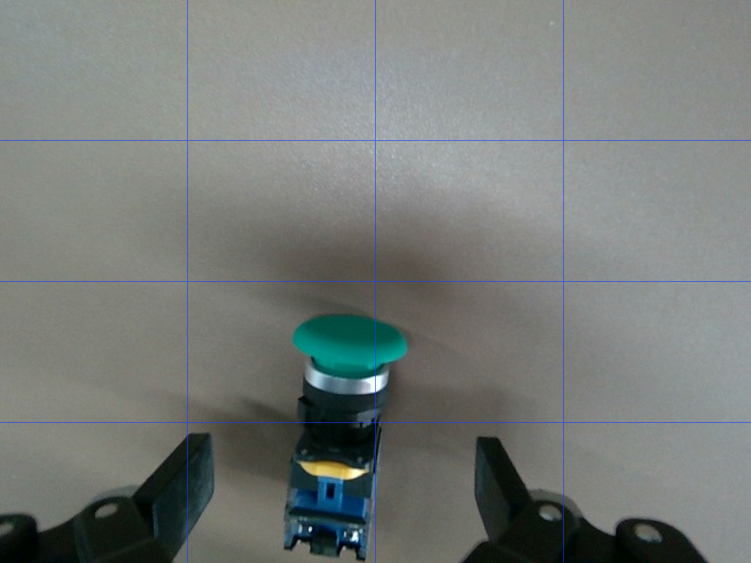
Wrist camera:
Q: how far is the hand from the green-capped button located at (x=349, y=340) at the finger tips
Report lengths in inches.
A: The separation between the fingertips and the green-capped button located at (x=349, y=340) measures 1.7 inches.
